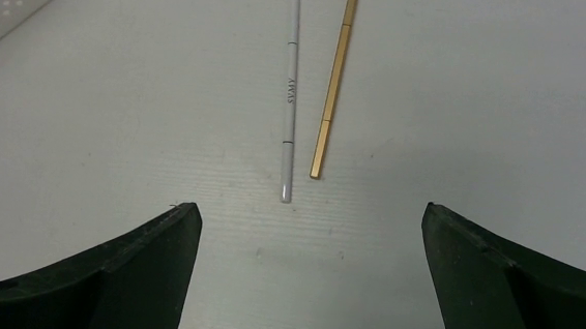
[request] Measured only along the gripper's pointing direction, how far away from the fingertips is the white stick at pixel x=293, y=40?
(1) 17.2 centimetres
(2) 10.6 centimetres
[reply] 1
[request] Sideways distance, fingertips to the gold stick at pixel x=344, y=40?
(1) left by 2.4 centimetres
(2) right by 2.4 centimetres
[reply] 2
[request] What's the sideways correction so the jaws line up with the white stick at pixel x=293, y=40 in centimeters?
[reply] left by 1.2 centimetres
[request] Forward gap along the tool axis between gripper tips and the gold stick at pixel x=344, y=40?
(1) 16.9 centimetres
(2) 9.1 centimetres
(3) 31.1 centimetres
[reply] 1
